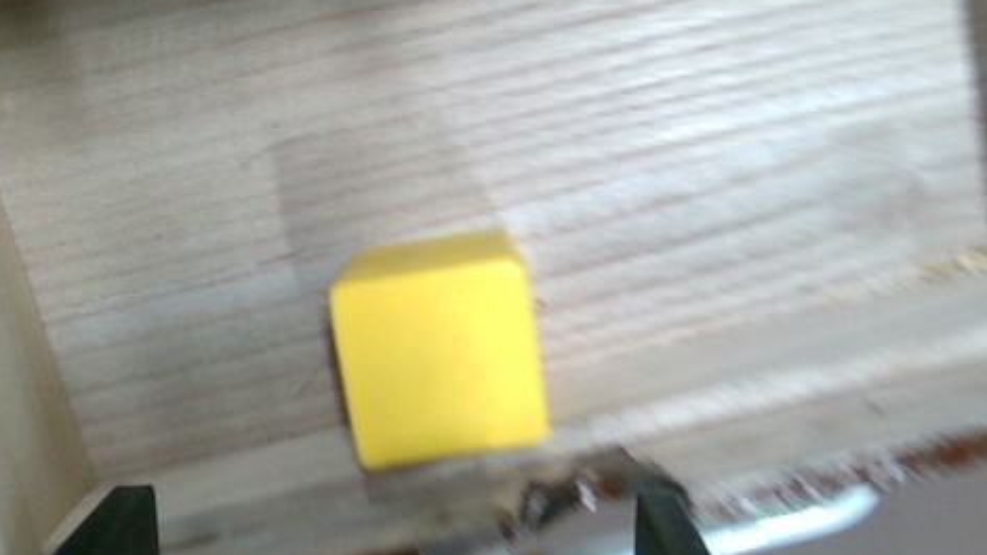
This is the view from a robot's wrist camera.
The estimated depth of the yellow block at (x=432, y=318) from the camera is 0.20 meters.
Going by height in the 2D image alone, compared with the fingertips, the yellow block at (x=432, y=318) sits higher.
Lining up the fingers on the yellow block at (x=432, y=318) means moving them 0.00 meters to the right and 0.03 meters up.
